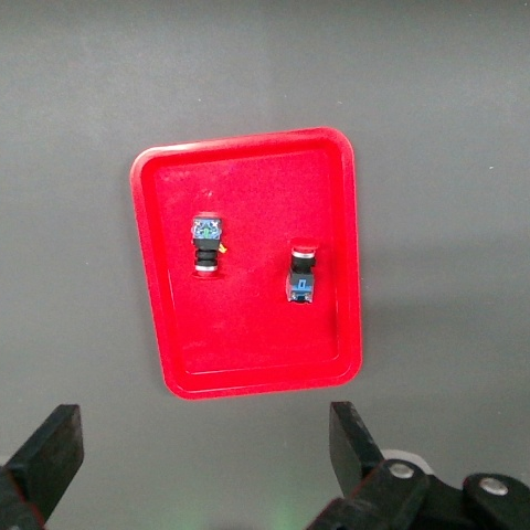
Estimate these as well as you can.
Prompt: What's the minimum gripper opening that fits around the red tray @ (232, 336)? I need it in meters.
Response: Approx. 0.264m.

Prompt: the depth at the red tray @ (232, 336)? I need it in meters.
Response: Approx. 0.587m.

